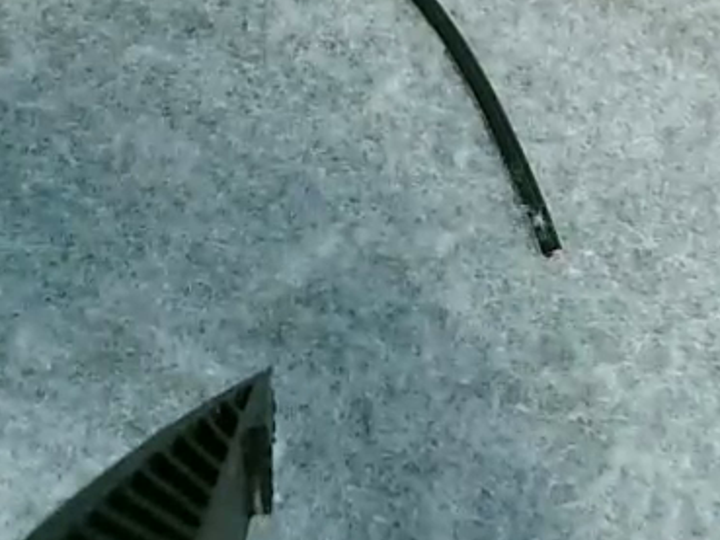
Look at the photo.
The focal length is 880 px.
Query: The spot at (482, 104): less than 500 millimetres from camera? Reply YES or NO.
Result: YES
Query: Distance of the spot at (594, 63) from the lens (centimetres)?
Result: 20.2
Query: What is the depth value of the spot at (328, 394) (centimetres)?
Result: 17.3
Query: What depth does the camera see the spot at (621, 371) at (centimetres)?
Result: 17.6
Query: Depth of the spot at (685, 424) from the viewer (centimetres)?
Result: 17.2
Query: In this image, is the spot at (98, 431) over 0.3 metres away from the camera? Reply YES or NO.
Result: NO
